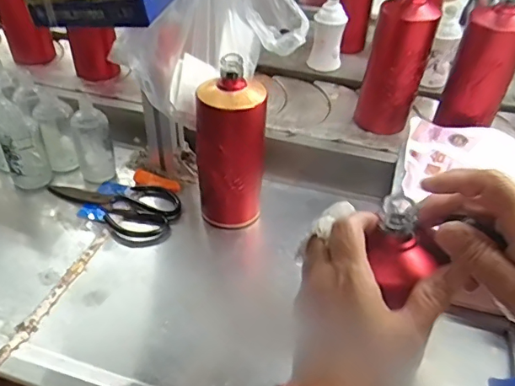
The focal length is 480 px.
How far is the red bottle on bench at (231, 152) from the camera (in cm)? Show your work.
Endpoints: (231, 54), (231, 229)
Actual span ≈ 21.7 cm
Span in pixels = 229 - 54 = 175 px
Distance from the camera = focal length × actual span / span in pixels = 480 × 21.7 / 175 = 59.5 cm
